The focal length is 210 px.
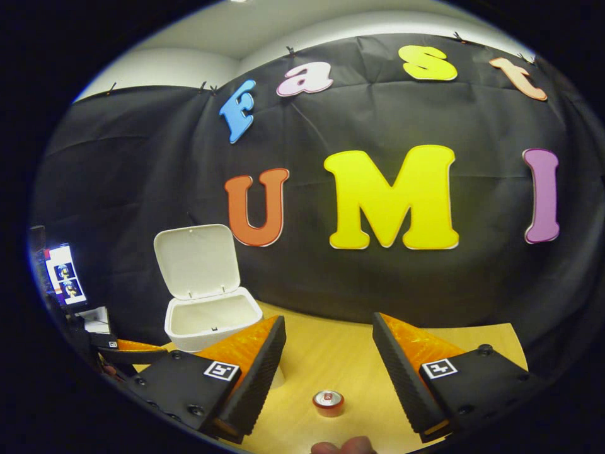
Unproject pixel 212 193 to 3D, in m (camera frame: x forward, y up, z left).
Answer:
(0.828, 0.168, 0.406)

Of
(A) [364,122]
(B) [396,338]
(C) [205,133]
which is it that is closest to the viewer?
(B) [396,338]

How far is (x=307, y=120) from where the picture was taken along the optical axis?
59.3cm

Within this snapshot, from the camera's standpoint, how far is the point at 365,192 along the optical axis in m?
0.513

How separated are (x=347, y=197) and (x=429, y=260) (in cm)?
30.0

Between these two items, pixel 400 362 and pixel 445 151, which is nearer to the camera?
pixel 400 362

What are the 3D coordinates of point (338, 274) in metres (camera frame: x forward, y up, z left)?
(0.597, -0.166, -0.107)

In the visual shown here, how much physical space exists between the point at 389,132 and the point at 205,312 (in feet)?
2.428

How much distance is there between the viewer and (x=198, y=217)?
903mm

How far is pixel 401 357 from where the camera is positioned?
0.243 ft

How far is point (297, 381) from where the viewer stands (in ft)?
1.284

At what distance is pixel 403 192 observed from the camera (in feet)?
1.508

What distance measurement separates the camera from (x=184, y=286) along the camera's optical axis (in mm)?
419

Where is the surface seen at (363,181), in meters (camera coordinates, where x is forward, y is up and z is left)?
(0.513, 0.142, -0.161)

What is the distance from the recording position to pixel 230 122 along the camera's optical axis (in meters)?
0.765

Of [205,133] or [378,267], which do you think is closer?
[378,267]

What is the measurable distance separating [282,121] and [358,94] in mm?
286

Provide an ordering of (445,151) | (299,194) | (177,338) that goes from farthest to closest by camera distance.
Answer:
1. (299,194)
2. (445,151)
3. (177,338)

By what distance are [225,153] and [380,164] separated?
0.646 meters

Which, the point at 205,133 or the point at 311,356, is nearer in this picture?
the point at 311,356

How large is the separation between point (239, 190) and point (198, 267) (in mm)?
404

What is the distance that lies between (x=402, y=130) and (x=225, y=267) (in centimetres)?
62.6

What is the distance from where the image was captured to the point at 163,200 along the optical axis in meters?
0.759
